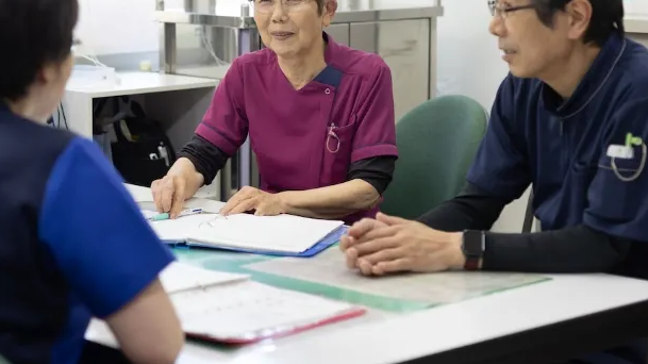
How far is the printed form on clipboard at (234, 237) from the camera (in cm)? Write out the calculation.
Opposite edges: (149, 222), (339, 228)
Physical size ≈ 34.6 cm
Apparent size = √((339 - 149)² + (228 - 222)²) = 190 px
Focal length ≈ 1150 px
Distance = focal length × physical size / apparent size = 1150 × 34.6 / 190 = 209.4 cm
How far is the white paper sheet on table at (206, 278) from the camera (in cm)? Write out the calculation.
Opposite edges: (164, 288), (245, 274)
Physical size ≈ 12.5 cm
Apparent size = √((245 - 164)² + (288 - 274)²) = 82 px
Distance = focal length × physical size / apparent size = 1150 × 12.5 / 82 = 175.3 cm
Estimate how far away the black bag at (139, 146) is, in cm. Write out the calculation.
Opposite edges: (102, 98), (160, 178)
Physical size ≈ 29.8 cm
Apparent size = √((160 - 102)² + (178 - 98)²) = 99 px
Distance = focal length × physical size / apparent size = 1150 × 29.8 / 99 = 346.2 cm
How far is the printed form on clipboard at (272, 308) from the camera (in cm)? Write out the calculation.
Opposite edges: (161, 273), (363, 314)
Physical size ≈ 28.5 cm
Apparent size = √((363 - 161)² + (314 - 273)²) = 206 px
Distance = focal length × physical size / apparent size = 1150 × 28.5 / 206 = 159.1 cm
